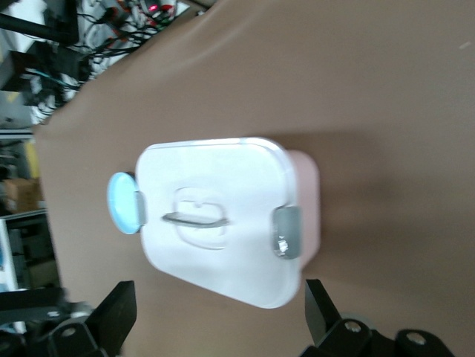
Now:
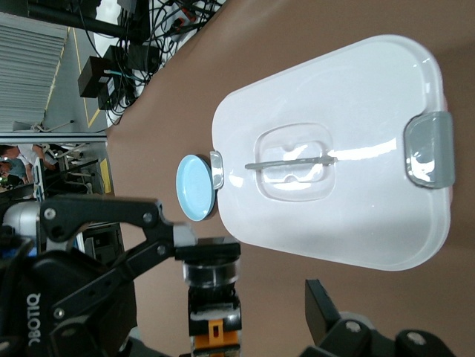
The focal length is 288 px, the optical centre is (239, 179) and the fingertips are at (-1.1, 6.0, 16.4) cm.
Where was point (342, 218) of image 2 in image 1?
[232, 266]
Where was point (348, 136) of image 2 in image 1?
[238, 208]
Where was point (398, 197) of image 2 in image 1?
[266, 260]
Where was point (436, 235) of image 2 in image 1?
[289, 290]
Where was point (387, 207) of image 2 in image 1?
[259, 265]
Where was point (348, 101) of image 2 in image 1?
[238, 182]
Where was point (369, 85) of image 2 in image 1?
[252, 176]
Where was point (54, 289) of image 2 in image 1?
out of view
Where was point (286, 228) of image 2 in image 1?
[194, 266]
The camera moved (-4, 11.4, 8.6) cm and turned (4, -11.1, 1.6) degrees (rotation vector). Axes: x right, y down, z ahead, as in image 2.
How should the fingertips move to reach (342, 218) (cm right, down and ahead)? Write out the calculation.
Match in image 1: (232, 266)
Lens distortion: small
With the camera's turn undone = (232, 266) rotated by (-4, 11.1, -1.6) degrees = (292, 289)
Parallax in y = 289 - 218 = 71 px
Pixels from centre = 289 - 179 = 110 px
Depth = (focal length × move down - pixels from centre × move ahead) / parallax = (288 × 11.4 - 110 × 8.6) / 71 = (3283.2 - 946) / 71 = 2337.2 / 71 = 32.9 cm
Right of the camera = (x - centre x) × depth / focal length = (342 - 239) × 32.9 / 288 = 11.8 cm
Down from the camera = (y - centre y) × depth / focal length = (218 - 179) × 32.9 / 288 = 4.5 cm
From the fingertips = (right, down, depth) - fingertips = (11.8, 4.5, 32.9) - (-1.1, 6.0, 16.4) = (12.9, -1.5, 16.5) cm
Would the fingertips close on that exact spot? no
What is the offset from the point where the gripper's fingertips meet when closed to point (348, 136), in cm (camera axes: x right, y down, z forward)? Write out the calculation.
Match in image 1: (238, 208)
Lens distortion: small
With the camera's turn undone = (238, 208) rotated by (-4, 11.1, -1.6) degrees = (296, 229)
Parallax in y = 229 - 136 = 93 px
Pixels from centre = 229 - 179 = 50 px
Depth = (focal length × move down - pixels from centre × move ahead) / parallax = (288 × 11.4 - 50 × 8.6) / 93 = (3283.2 - 430) / 93 = 2853.2 / 93 = 30.7 cm
Right of the camera = (x - centre x) × depth / focal length = (348 - 239) × 30.7 / 288 = 11.6 cm
Down from the camera = (y - centre y) × depth / focal length = (136 - 179) × 30.7 / 288 = -4.6 cm
From the fingertips = (right, down, depth) - fingertips = (11.6, -4.6, 30.7) - (-1.1, 6.0, 16.4) = (12.7, -10.6, 14.3) cm
Would the fingertips close on that exact spot? no
